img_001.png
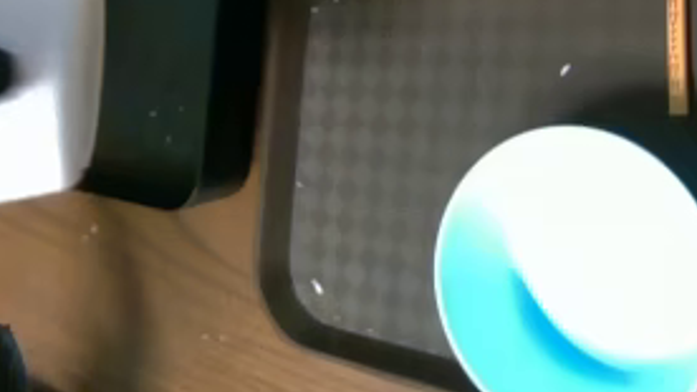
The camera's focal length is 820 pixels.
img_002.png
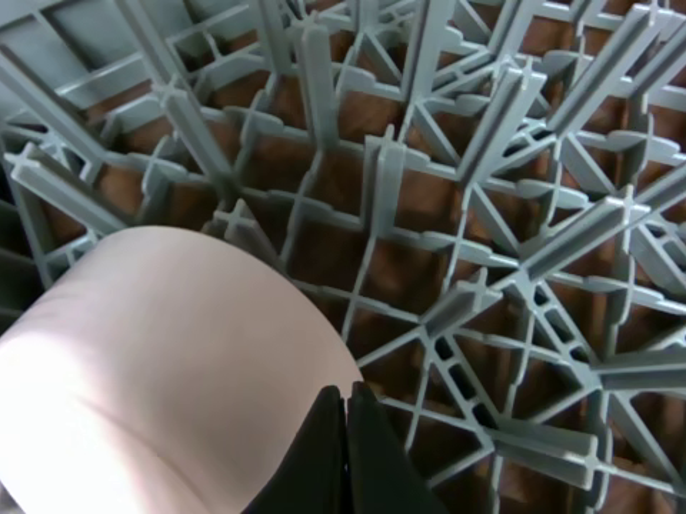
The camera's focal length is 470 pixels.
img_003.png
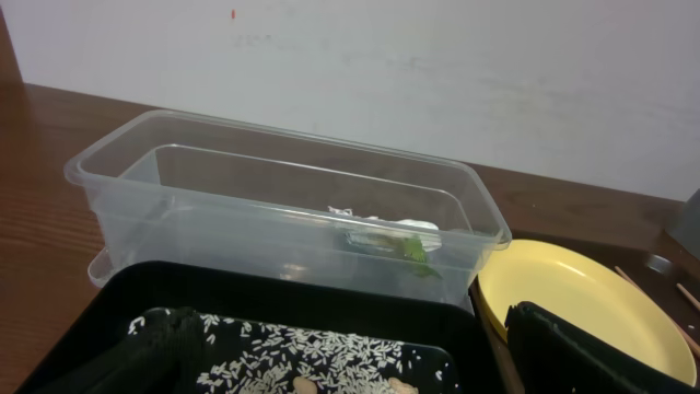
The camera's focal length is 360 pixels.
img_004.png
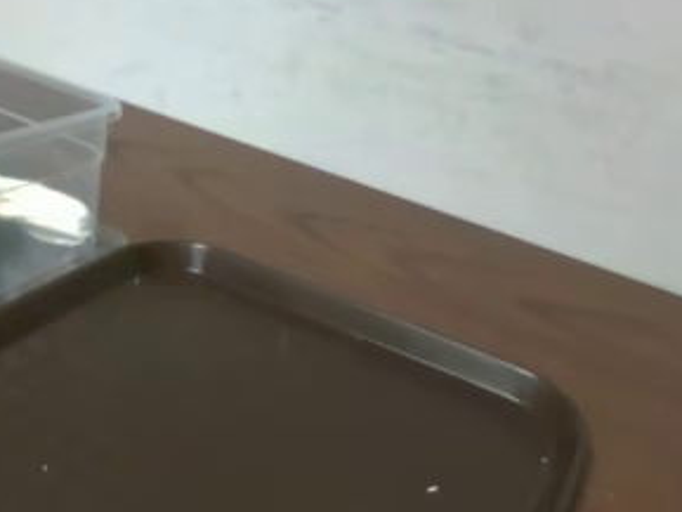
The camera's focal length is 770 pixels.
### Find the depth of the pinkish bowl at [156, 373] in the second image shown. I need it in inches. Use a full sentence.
The photo places the pinkish bowl at [156, 373] in the second image shown at a depth of 3.9 in.

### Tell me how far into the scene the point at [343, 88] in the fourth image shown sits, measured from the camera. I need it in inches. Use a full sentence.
The point at [343, 88] in the fourth image shown sits 26.0 in from the camera.

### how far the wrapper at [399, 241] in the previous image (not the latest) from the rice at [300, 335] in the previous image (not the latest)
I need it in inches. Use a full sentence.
The actual distance between the wrapper at [399, 241] in the previous image (not the latest) and the rice at [300, 335] in the previous image (not the latest) is close to 4.2 in.

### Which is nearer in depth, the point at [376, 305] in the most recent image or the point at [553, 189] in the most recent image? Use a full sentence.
Of the point at [376, 305] in the most recent image and the point at [553, 189] in the most recent image, the one in front from the camera's view is the point at [376, 305] in the most recent image.

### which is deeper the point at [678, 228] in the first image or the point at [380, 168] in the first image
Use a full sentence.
Of the point at [678, 228] in the first image and the point at [380, 168] in the first image, the one farther from the camera is the point at [380, 168] in the first image.

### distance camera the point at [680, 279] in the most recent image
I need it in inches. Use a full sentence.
Seen from the camera, the point at [680, 279] in the most recent image lies at a depth of 22.9 in.

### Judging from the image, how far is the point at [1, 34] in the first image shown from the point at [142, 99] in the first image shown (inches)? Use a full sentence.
The point at [1, 34] in the first image shown and the point at [142, 99] in the first image shown are 10.5 in apart.

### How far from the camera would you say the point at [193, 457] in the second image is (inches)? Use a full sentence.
The point at [193, 457] in the second image has a depth from the camera of 3.8 in.

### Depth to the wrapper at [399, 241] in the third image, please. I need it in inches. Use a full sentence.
Along the camera's viewing axis, the wrapper at [399, 241] in the third image is 9.8 in out.

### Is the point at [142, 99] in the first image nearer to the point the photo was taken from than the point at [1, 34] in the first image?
No.

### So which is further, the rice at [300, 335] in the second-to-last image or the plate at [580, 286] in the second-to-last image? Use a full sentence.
Of the rice at [300, 335] in the second-to-last image and the plate at [580, 286] in the second-to-last image, the more distant from the viewpoint is the plate.

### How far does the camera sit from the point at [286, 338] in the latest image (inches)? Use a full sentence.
By my estimate, the point at [286, 338] in the latest image is 17.3 in from the camera.

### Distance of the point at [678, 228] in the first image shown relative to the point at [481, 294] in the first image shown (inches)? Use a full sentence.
The real-world distance between the point at [481, 294] in the first image shown and the point at [678, 228] in the first image shown is approximately 3.5 in.

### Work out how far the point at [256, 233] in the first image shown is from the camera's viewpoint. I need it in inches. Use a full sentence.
The point at [256, 233] in the first image shown is at a depth of 19.2 in.

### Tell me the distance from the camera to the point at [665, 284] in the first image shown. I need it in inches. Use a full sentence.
The photo places the point at [665, 284] in the first image shown at a depth of 13.1 in.

